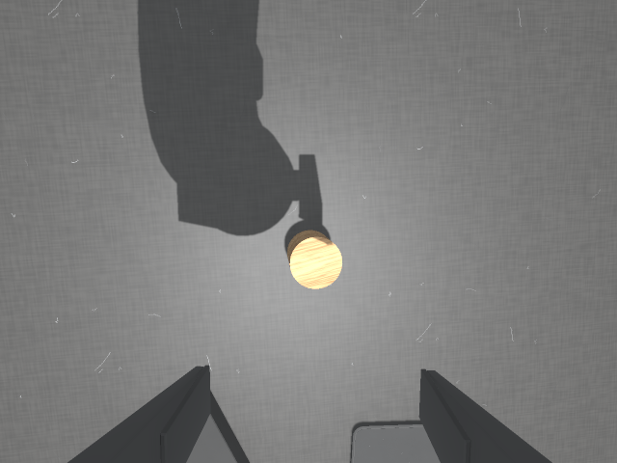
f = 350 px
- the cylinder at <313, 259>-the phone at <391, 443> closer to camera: The cylinder.
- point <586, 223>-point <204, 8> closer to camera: Point <204, 8>.
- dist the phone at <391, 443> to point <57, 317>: 35 cm.
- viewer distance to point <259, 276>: 34 cm.
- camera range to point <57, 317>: 32 cm.
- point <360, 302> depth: 35 cm.
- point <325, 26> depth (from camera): 32 cm.
